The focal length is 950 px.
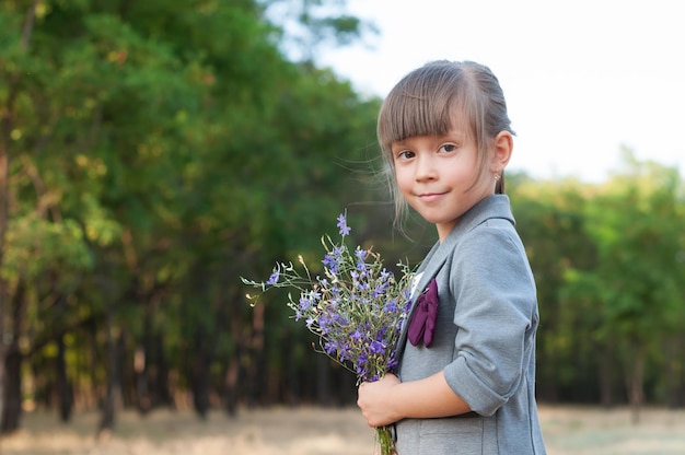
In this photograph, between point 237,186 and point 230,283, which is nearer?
point 237,186

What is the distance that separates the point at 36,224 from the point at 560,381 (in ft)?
129

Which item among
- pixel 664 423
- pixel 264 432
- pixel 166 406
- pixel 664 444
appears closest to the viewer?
pixel 664 444

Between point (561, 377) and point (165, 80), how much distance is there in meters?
39.4

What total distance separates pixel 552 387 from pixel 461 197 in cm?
4698

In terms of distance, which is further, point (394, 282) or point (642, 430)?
point (642, 430)

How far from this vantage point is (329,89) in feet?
80.9

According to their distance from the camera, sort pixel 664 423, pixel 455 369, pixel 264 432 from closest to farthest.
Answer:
pixel 455 369
pixel 264 432
pixel 664 423

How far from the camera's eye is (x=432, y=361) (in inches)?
87.2

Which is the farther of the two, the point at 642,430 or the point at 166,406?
the point at 166,406

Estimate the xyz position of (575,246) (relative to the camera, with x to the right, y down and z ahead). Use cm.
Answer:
(1000, 82, 4078)

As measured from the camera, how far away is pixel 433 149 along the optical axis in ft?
7.46

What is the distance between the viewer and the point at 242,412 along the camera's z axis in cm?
3347

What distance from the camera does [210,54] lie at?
1327cm

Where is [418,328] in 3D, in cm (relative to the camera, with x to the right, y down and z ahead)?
(18, 23, 220)

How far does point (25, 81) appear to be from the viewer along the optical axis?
11.4m

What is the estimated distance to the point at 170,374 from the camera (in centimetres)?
4038

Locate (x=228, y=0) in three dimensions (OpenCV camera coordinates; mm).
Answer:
(-1753, -3481, 14539)

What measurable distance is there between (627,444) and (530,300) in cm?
1713

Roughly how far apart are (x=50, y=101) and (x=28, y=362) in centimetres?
2411

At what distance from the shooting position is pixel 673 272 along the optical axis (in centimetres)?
2823

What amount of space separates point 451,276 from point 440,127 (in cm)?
35

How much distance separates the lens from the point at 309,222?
70.1 ft
